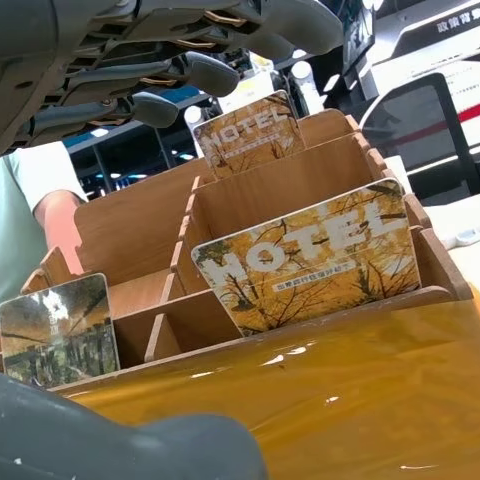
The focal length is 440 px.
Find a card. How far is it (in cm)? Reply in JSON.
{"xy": [324, 260], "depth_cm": 11.4}
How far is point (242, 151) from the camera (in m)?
0.242
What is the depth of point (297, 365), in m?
0.127
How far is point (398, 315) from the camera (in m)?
0.120
